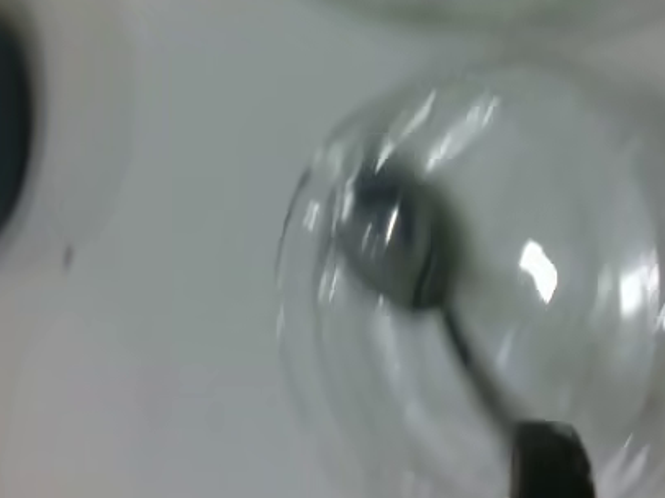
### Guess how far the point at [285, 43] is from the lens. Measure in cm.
23.7

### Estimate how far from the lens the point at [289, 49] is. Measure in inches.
9.3

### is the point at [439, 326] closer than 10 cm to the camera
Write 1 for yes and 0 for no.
0

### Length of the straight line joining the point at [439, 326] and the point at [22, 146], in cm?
16.6

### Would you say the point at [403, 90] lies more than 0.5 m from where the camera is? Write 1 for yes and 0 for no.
0

